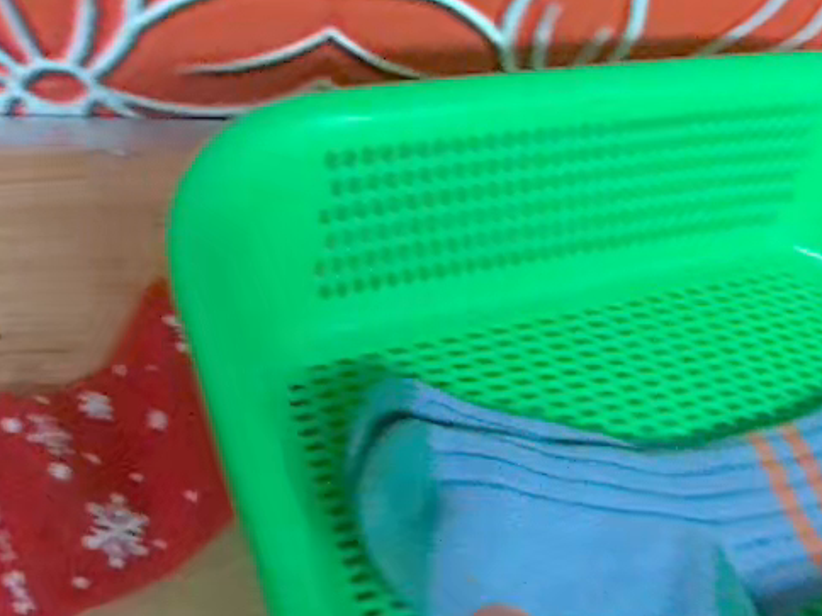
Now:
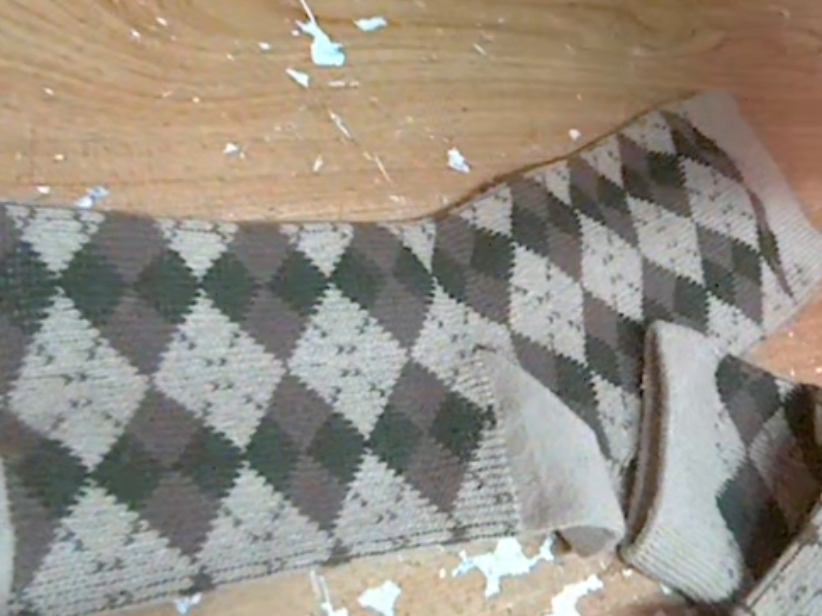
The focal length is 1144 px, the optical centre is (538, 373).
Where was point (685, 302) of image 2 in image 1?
out of view
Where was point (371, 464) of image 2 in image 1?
out of view
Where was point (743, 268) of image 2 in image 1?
out of view
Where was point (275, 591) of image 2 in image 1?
out of view
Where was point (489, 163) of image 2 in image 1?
out of view
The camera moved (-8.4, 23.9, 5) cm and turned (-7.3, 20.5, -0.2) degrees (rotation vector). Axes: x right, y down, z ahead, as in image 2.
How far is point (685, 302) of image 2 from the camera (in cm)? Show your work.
Match in image 1: out of view, so can't triangulate
Depth ~ 33.3 cm
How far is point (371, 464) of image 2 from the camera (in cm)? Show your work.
Match in image 1: out of view, so can't triangulate
Depth ~ 24.3 cm
